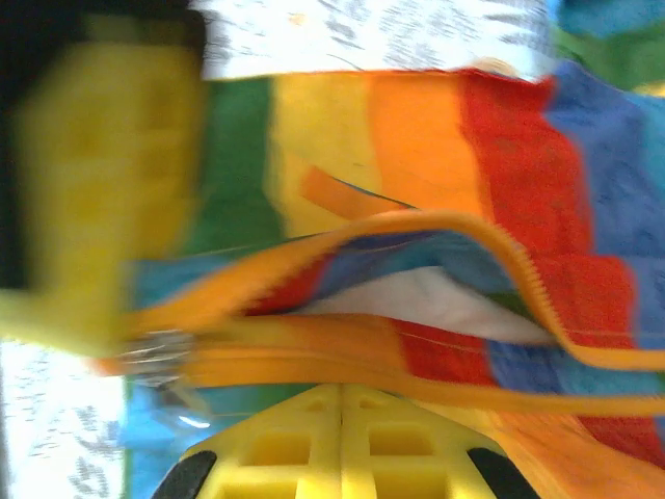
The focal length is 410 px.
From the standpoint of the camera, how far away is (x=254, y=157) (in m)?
0.235

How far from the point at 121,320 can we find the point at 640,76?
0.332 meters

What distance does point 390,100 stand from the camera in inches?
10.09

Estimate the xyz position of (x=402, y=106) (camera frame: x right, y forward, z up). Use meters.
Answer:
(0.042, 0.255, 0.090)

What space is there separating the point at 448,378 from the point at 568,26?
0.260 m

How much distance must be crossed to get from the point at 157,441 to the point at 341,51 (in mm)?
254

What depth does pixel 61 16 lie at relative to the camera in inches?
1.99

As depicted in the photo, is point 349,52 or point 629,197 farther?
point 349,52

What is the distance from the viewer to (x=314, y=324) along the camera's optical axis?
0.617 ft

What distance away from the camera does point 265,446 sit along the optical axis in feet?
0.235

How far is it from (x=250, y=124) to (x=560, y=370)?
0.714ft

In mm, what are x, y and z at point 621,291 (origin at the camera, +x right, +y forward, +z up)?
(154, 216, -23)

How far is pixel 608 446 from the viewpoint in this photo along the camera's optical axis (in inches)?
7.38

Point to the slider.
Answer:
(157, 355)

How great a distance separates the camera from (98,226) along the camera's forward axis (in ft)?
0.234

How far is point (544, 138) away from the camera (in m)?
0.245

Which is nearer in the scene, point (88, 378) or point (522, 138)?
point (88, 378)

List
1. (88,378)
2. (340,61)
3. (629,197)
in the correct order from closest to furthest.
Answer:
(88,378), (629,197), (340,61)
